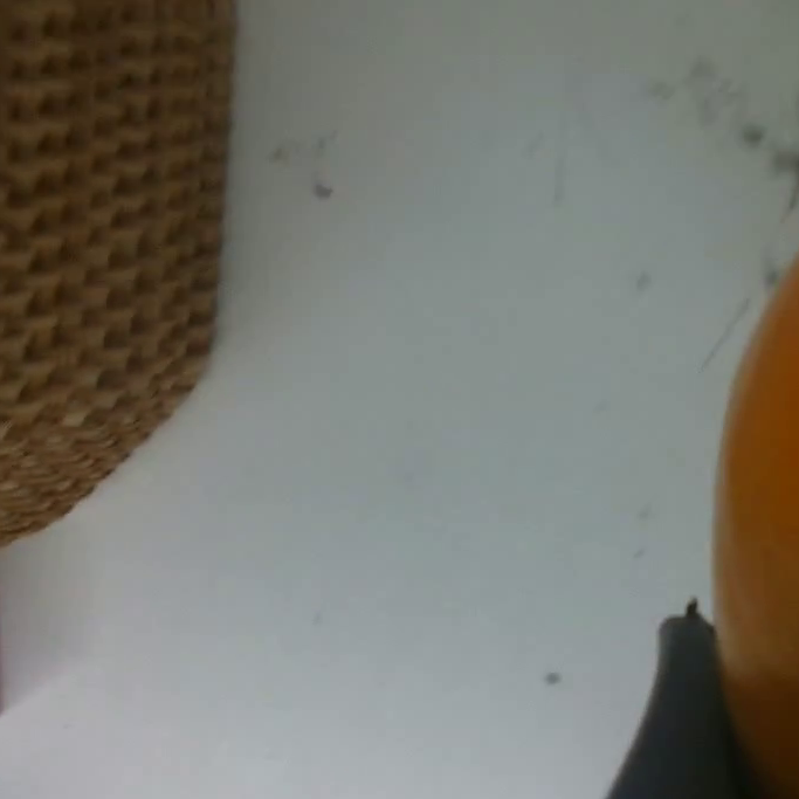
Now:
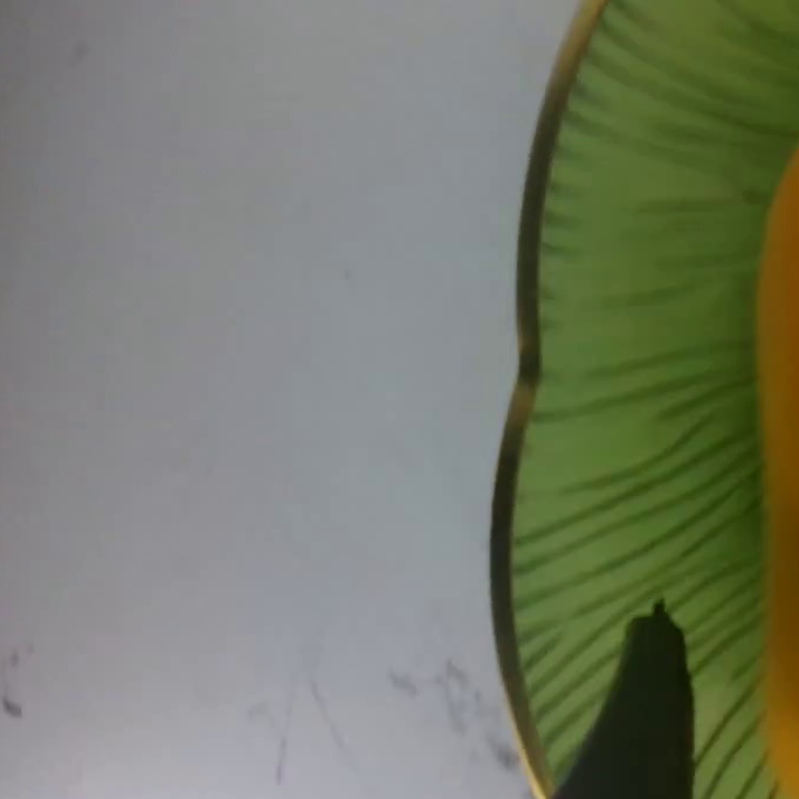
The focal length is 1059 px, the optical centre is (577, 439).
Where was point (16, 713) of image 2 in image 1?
[326, 194]
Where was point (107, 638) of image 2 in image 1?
[396, 108]
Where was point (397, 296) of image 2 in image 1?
out of view
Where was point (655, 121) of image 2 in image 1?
out of view
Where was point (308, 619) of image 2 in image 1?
[567, 55]
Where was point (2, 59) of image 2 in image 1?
out of view
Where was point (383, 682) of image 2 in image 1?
[638, 98]
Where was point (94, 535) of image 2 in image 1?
[372, 21]
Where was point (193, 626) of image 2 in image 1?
[469, 82]
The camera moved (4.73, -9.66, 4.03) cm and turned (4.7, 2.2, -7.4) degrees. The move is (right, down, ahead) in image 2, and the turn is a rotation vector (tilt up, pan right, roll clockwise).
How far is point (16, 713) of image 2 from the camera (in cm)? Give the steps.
Same point in image 1: (326, 194)
Lens distortion: small
With the camera's turn undone = (326, 194) rotated by (-4.7, -2.2, 7.4) degrees = (315, 250)
Parallax in y = 250 − 713 = -463 px
Pixels from centre = 250 − 439 = -189 px
Depth = (focal length × move down − pixels from centre × move ahead) ÷ parallax = (1059 × (-9.66) − (-189) × 4.03) ÷ (-463) = (-10229.94 − (-761.67)) ÷ (-463) = -9468.27 ÷ (-463) = 20.4 cm
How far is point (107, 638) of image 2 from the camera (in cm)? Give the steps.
Same point in image 1: (396, 108)
Lens distortion: small
With the camera's turn undone = (396, 108) rotated by (-4.7, -2.2, 7.4) degrees = (397, 177)
Parallax in y = 177 − 638 = -461 px
Pixels from centre = 177 − 439 = -262 px
Depth = (focal length × move down − pixels from centre × move ahead) ÷ parallax = (1059 × (-9.66) − (-262) × 4.03) ÷ (-461) = (-10229.94 − (-1055.86)) ÷ (-461) = -9174.08 ÷ (-461) = 19.9 cm
